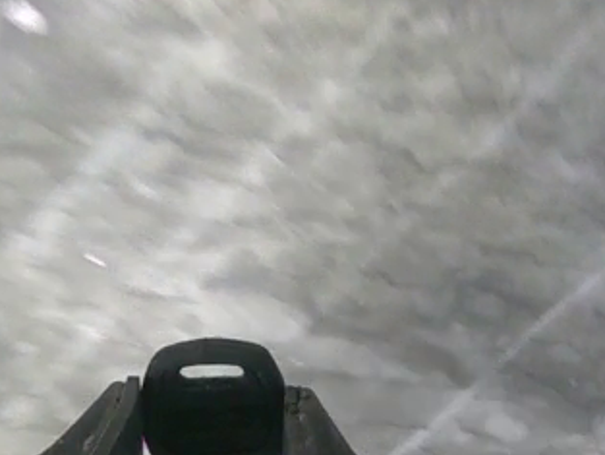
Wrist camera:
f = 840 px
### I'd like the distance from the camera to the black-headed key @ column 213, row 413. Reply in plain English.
The estimated depth of the black-headed key @ column 213, row 413 from the camera is 13.9 centimeters.

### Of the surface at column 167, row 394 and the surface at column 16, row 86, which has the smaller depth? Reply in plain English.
In the depth comparison of the surface at column 167, row 394 and the surface at column 16, row 86, the closer one is the surface at column 167, row 394.

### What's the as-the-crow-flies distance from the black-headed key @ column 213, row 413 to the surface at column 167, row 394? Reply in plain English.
The 3D distance between the black-headed key @ column 213, row 413 and the surface at column 167, row 394 comes to 0.8 centimeters.

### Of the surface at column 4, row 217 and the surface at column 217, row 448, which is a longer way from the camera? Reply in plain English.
Of the surface at column 4, row 217 and the surface at column 217, row 448, the camera is farther from the surface at column 4, row 217.

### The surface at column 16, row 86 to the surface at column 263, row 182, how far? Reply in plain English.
As the crow flies, the surface at column 16, row 86 to the surface at column 263, row 182 is 6.6 centimeters.

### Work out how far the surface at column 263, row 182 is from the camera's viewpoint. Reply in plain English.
Along the camera's viewing axis, the surface at column 263, row 182 is 20.1 centimeters out.

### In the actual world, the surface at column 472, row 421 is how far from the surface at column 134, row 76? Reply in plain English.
The surface at column 472, row 421 and the surface at column 134, row 76 are 11.6 centimeters apart.

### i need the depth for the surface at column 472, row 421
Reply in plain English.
From the viewpoint of this photo, the surface at column 472, row 421 is 20.5 centimeters away.

